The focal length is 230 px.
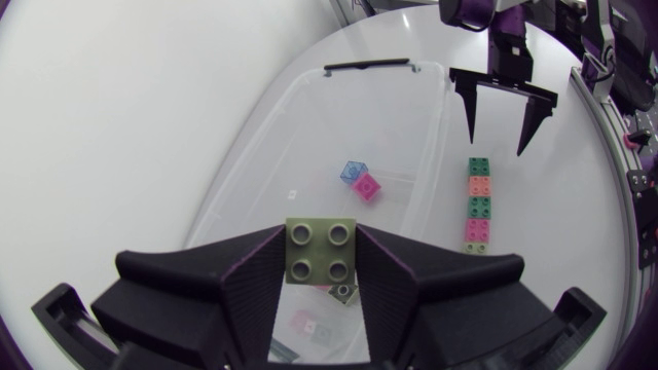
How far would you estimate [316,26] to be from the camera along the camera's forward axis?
102.7 cm

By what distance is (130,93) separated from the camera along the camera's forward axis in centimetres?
35.8

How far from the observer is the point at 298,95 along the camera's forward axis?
11.28 inches

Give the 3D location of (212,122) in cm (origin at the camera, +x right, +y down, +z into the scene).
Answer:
(-28.4, -11.9, 56.5)

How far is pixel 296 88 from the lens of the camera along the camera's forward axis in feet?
0.933

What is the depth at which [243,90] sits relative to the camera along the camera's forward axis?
2.158ft

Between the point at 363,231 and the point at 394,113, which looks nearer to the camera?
the point at 363,231

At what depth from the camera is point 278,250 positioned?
0.087 m

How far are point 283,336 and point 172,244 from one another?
0.353m

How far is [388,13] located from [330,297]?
944 millimetres

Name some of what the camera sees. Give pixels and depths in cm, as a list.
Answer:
- brick [321, 250]: 9.8 cm
- container [258, 175]: 25.3 cm

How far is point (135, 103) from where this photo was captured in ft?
1.222

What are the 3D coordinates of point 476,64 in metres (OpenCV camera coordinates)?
(0.359, -0.236, 0.405)

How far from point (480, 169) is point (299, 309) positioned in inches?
12.75

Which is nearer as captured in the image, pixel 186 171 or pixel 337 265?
pixel 337 265

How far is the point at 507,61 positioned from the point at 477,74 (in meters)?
0.053

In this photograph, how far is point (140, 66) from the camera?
1.211 feet

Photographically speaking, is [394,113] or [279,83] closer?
[394,113]
